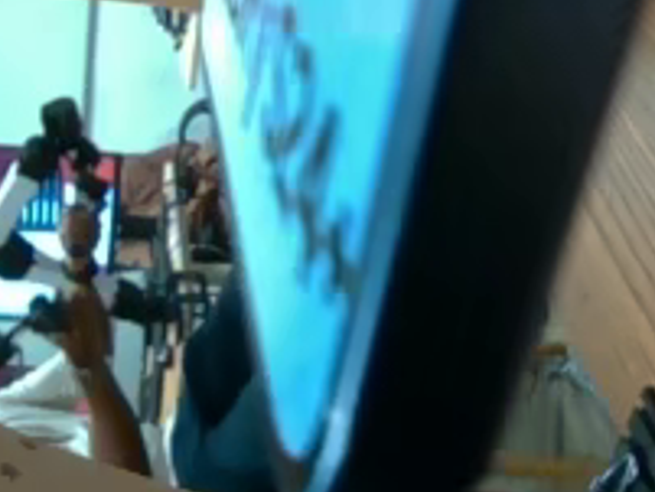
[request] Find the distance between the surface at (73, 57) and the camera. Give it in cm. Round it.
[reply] Approximately 394 cm.
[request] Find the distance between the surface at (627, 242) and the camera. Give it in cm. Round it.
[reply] Approximately 56 cm.
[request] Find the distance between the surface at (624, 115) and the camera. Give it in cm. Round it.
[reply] Approximately 57 cm.
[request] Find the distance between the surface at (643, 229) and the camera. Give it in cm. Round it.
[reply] Approximately 54 cm.
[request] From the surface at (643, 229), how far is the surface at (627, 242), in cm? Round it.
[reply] They're about 2 cm apart.
